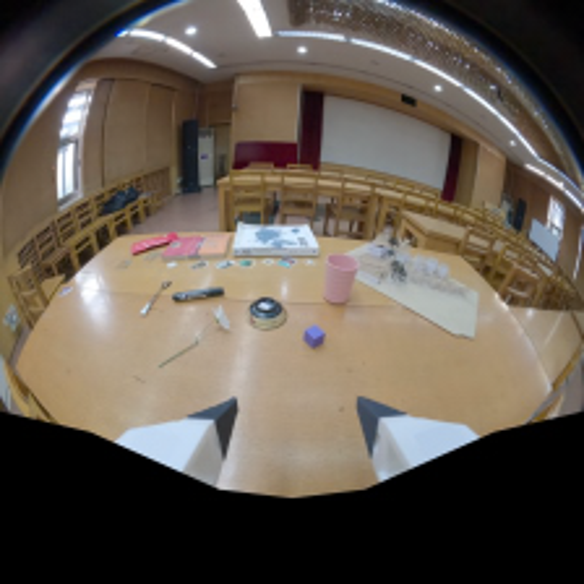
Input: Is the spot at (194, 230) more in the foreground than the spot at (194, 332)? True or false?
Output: False.
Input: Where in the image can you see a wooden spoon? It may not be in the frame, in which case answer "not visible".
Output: not visible
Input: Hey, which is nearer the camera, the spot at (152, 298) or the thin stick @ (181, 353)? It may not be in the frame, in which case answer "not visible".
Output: thin stick @ (181, 353)
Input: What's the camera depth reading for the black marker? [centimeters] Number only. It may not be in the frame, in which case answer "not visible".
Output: 53.3
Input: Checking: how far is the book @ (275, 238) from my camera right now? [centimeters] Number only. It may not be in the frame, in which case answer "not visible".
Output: 78.7
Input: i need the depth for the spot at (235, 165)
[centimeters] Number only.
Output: 502.5
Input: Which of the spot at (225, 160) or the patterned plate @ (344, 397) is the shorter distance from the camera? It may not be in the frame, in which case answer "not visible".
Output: not visible
